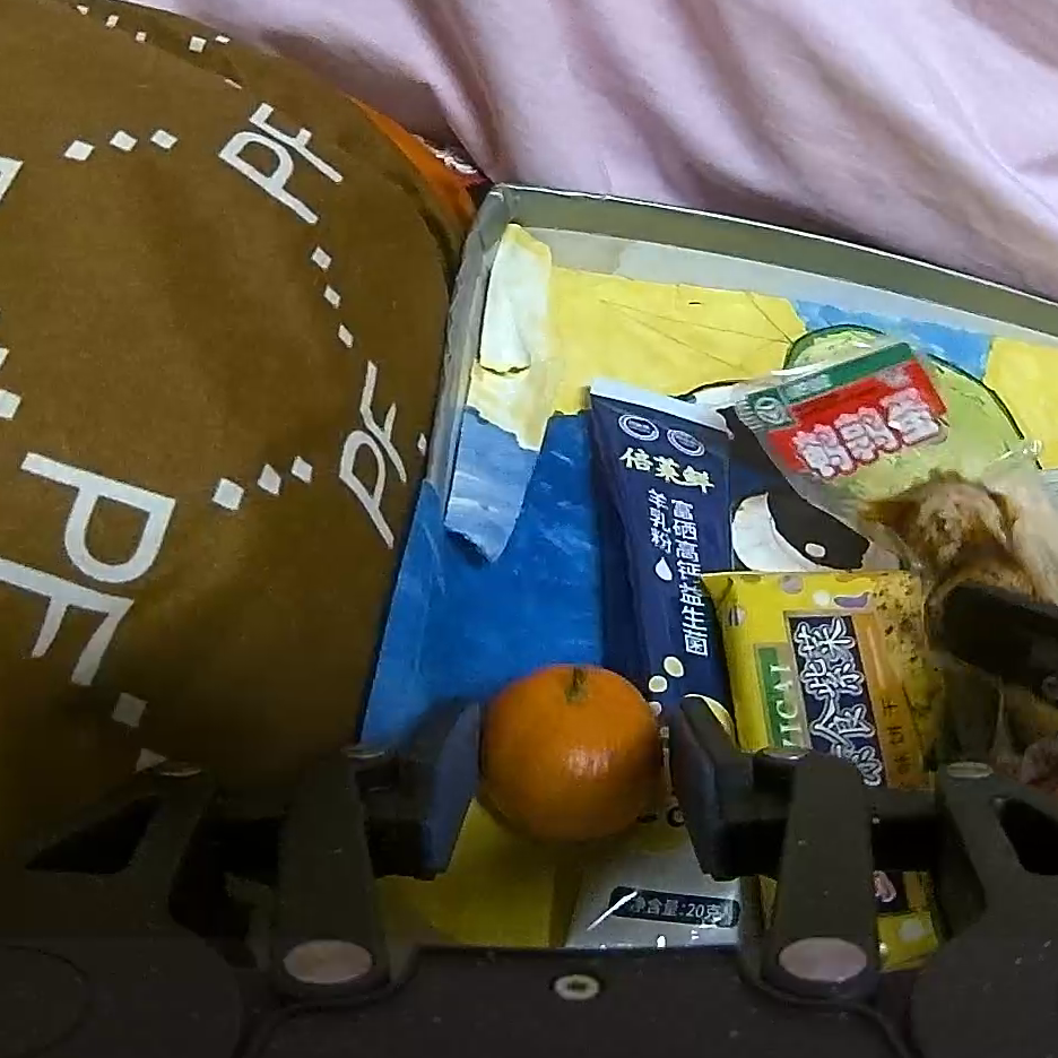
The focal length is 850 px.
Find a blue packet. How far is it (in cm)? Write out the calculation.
Location: (658, 452)
Opposite edges: (600, 548), (730, 540)
Span in the image = sqrt((730 - 600)^2 + (548 - 540)^2) = 130 px
Physical span: about 3.5 cm
Distance from the camera = focal length * physical span / span in the image = 850 * 3.5 / 130 = 22.9 cm
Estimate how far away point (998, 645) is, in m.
0.152
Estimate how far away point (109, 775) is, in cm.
10.0
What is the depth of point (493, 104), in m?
0.256
